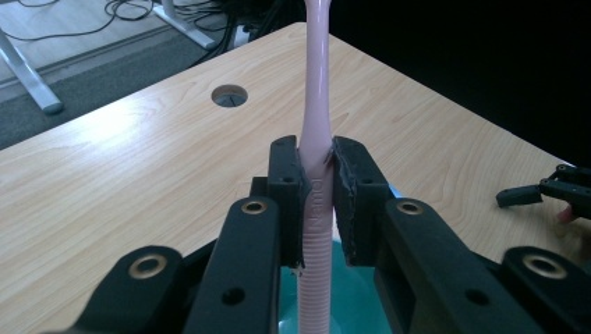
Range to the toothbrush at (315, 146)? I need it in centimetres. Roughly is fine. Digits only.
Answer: 9
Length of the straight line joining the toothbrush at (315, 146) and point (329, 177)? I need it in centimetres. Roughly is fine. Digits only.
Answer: 1
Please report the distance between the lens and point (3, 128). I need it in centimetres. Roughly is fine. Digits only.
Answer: 110
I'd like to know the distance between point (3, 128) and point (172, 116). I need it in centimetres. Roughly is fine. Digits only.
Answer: 117
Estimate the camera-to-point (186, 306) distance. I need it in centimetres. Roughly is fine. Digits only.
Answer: 6
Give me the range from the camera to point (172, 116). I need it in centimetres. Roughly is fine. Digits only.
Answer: 38
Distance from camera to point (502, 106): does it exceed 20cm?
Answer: yes
